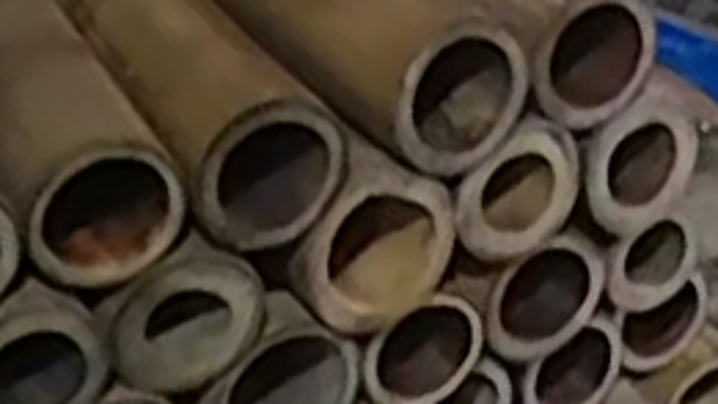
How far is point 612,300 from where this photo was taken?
65.6 centimetres

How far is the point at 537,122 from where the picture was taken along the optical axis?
581mm

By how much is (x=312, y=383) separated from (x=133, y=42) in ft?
0.452

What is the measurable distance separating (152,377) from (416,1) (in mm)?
151

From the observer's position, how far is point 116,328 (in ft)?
1.727

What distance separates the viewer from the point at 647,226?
2.022 feet

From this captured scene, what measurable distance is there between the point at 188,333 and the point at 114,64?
0.095 meters

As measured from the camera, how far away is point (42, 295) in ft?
1.668

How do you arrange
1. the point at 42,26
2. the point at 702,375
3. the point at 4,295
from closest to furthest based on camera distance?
the point at 4,295
the point at 42,26
the point at 702,375

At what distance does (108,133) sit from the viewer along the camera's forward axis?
49.9cm

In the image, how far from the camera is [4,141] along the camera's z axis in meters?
0.511

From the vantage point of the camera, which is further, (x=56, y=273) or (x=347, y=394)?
(x=347, y=394)

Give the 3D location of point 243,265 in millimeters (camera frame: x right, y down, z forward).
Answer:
(-37, 20, 538)

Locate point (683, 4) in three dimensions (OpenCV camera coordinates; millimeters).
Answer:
(209, -128, 1067)

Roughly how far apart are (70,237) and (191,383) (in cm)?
6.4

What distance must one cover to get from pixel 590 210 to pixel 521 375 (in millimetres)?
78

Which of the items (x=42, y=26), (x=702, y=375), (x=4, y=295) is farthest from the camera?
(x=702, y=375)

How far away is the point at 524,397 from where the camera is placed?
2.185 ft

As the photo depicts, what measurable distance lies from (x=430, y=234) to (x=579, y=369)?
141 mm

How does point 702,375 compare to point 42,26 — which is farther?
point 702,375

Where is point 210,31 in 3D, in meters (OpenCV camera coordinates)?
(-0.048, -0.056, 0.547)

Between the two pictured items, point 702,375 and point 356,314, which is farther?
point 702,375

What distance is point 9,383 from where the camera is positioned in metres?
0.523
